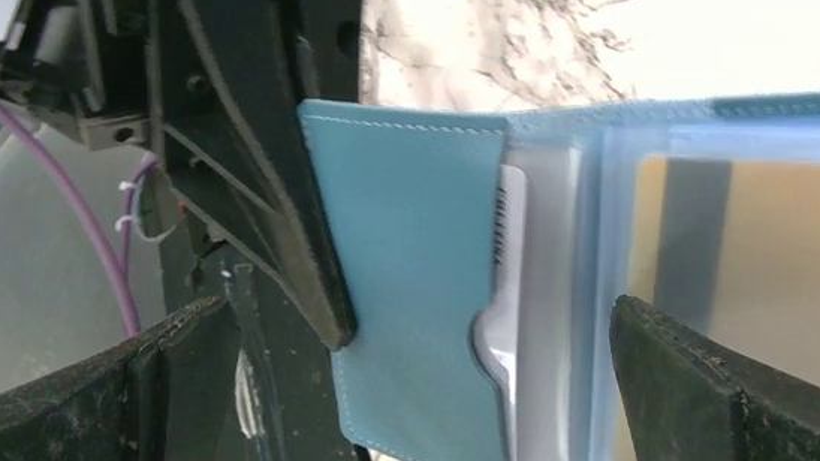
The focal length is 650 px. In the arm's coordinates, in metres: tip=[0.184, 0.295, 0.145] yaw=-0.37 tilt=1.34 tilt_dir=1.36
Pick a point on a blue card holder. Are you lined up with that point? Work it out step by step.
Blue card holder: pixel (490, 425)
Spot straight below the gripper: (436, 317)
Offset right in the image ≈ 0.001 m
Offset up in the image ≈ -0.023 m
Image right, in the arm's axes = (cos(yaw), sin(yaw)) = (cos(-0.37), sin(-0.37)) = (0.932, -0.362)
Image up, in the arm's axes = (-sin(yaw), cos(yaw)) = (0.362, 0.932)
Move = offset right · image right + offset up · image up = 0.001 · (0.932, -0.362) + (-0.023) · (0.362, 0.932) = (-0.007, -0.022) m
Target = tip + move = (0.184, 0.295) + (-0.007, -0.022) = (0.177, 0.273) m
Distance to move = √((-0.007)² + (-0.022)²) = 0.023 m
Lined up (within 0.02 m)? 0.023 ≥ 0.02, so no
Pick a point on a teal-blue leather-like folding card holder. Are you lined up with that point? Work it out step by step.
Teal-blue leather-like folding card holder: pixel (754, 210)
Spot straight below the gripper: (436, 317)
Offset right in the image ≈ 0.071 m
Offset up in the image ≈ 0.013 m
Image right, in the arm's axes = (cos(yaw), sin(yaw)) = (cos(-0.37), sin(-0.37)) = (0.932, -0.362)
Image up, in the arm's axes = (-sin(yaw), cos(yaw)) = (0.362, 0.932)
Move = offset right · image right + offset up · image up = 0.071 · (0.932, -0.362) + 0.013 · (0.362, 0.932) = (0.071, -0.014) m
Target = tip + move = (0.184, 0.295) + (0.071, -0.014) = (0.255, 0.281) m
Distance to move = √(0.071² + (-0.014)²) = 0.072 m
Lined up (within 0.02 m)? 0.072 ≥ 0.02, so no
